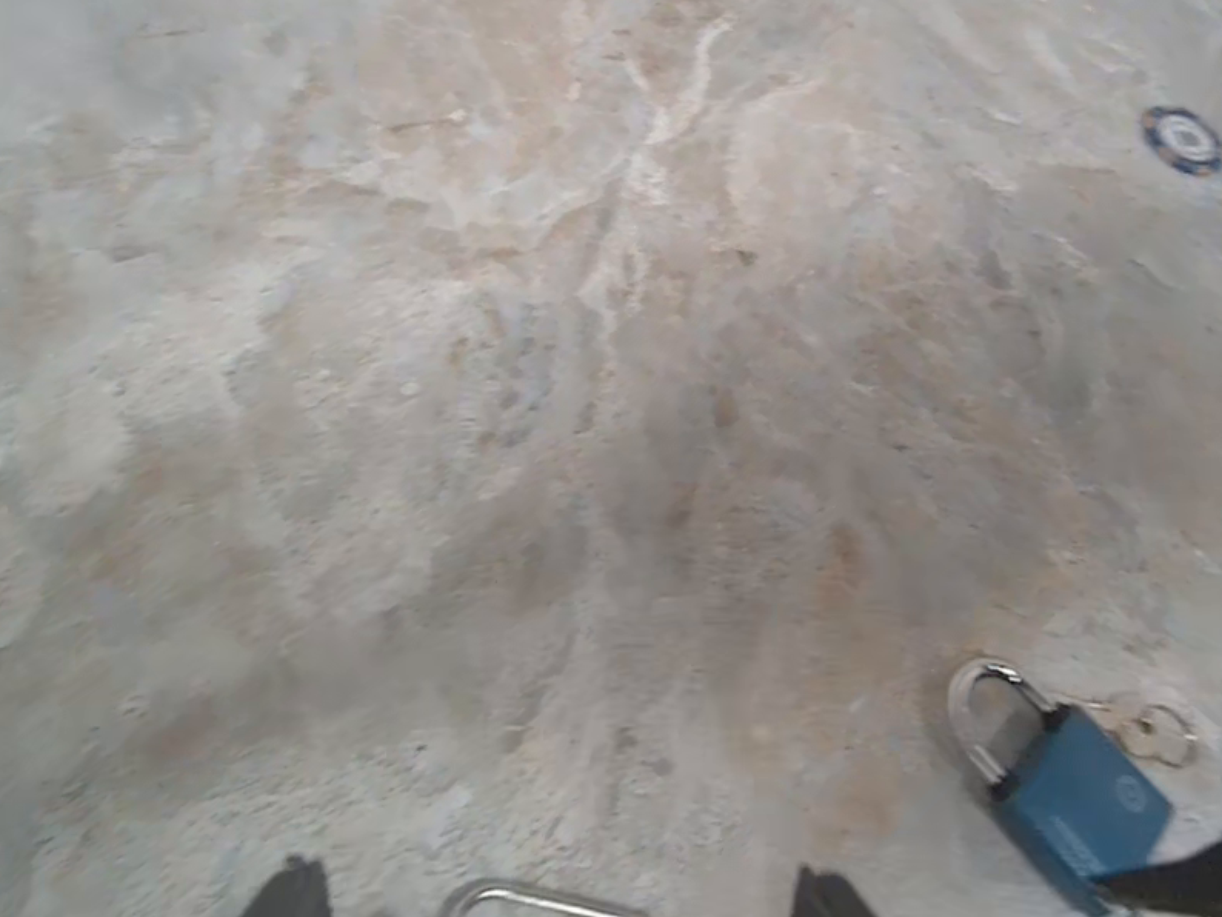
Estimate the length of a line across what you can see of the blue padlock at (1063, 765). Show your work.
Actual size ≈ 4.5 cm
Edge pixels: (1000, 823), (1103, 730)
Apparent size = √((1103 - 1000)² + (823 - 730)²) = 139 px
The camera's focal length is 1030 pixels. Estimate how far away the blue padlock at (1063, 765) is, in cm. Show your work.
Depth = focal length × actual size / apparent size = 1030 × 4.5 / 139 = 33.3 cm
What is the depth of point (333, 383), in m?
0.354
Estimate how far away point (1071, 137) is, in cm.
49.2
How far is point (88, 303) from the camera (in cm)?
35.3
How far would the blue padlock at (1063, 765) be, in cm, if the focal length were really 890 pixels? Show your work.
Depth = focal length × actual size / apparent size = 890 × 4.5 / 139 = 28.8 cm
